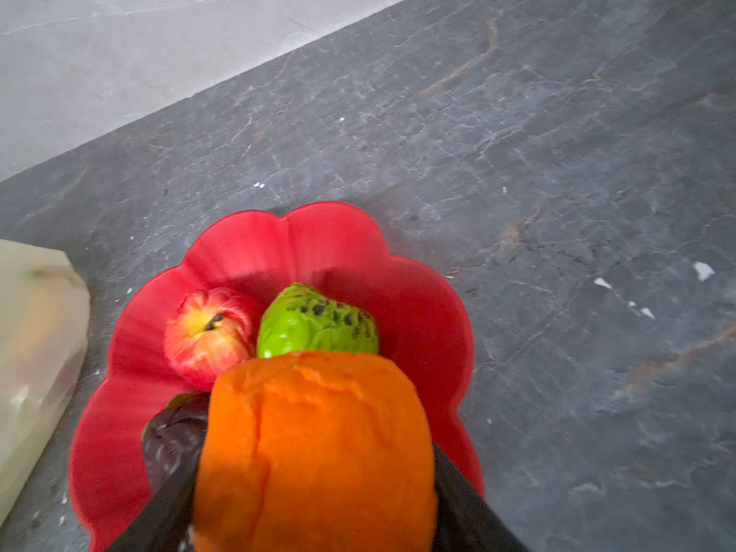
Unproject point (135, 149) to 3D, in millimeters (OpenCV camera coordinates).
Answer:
(-335, -171, 397)

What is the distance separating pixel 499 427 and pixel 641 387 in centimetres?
7.4

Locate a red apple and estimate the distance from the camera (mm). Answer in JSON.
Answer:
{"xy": [208, 335], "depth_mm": 171}

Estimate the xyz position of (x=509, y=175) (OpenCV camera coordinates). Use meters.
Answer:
(0.107, -0.073, 0.260)

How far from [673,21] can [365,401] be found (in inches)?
15.33

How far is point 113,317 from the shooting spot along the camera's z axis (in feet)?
0.916

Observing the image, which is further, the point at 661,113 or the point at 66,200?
the point at 66,200

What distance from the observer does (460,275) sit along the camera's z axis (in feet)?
0.764

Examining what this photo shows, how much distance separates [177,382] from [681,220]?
1.158 feet

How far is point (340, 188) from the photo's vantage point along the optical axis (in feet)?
0.949

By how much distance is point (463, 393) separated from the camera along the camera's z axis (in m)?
0.153

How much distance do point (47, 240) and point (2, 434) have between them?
11.62 inches

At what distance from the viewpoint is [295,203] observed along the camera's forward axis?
11.54 inches

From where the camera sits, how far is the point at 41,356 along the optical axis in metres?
0.205

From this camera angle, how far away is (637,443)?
0.589 ft

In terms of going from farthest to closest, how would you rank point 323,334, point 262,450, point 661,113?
point 661,113 > point 323,334 > point 262,450

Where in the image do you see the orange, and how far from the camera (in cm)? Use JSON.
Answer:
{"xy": [317, 449], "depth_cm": 6.6}

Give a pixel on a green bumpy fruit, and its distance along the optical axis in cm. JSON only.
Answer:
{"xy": [317, 320], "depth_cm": 16.2}

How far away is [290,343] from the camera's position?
15.8 cm

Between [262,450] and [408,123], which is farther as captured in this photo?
[408,123]
